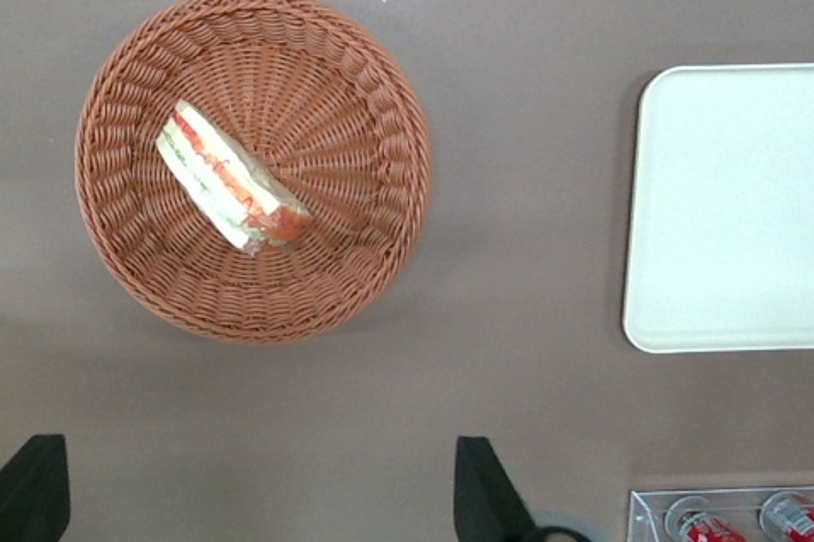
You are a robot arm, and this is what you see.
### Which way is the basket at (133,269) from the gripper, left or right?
left

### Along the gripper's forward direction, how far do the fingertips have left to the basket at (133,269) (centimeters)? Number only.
40.7

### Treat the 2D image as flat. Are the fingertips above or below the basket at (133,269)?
below

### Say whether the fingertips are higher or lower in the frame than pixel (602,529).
higher

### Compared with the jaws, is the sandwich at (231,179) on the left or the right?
left

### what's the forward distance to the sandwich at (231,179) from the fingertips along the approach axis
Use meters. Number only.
0.343

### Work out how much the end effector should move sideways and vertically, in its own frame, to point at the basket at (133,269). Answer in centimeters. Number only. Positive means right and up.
(-14.4, -4.5)

